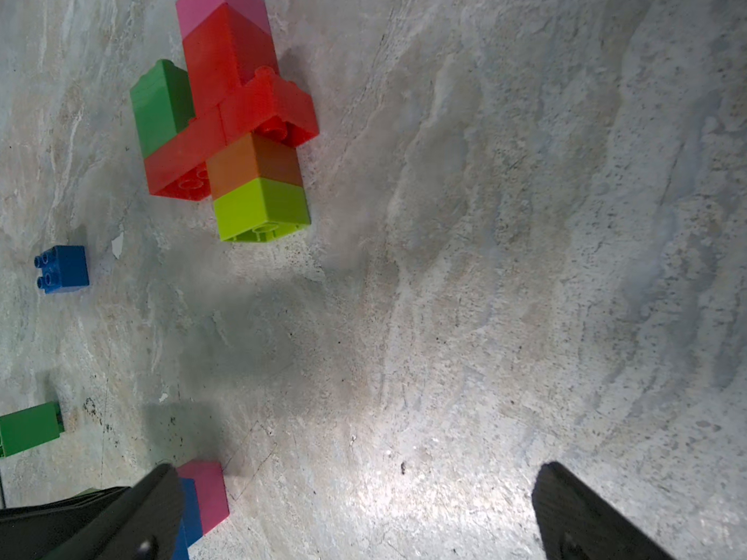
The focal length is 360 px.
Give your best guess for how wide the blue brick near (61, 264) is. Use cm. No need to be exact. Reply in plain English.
The real width of the blue brick near (61, 264) is roughly 4 centimetres.
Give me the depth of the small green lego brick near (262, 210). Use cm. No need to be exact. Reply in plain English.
The small green lego brick near (262, 210) appears at a camera distance of 16 centimetres.
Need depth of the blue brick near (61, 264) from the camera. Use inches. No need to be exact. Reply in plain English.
The blue brick near (61, 264) sits 11 inches from the camera.
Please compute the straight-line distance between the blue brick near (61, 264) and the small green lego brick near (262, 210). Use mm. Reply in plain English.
The real-world distance between the blue brick near (61, 264) and the small green lego brick near (262, 210) is approximately 229 millimetres.
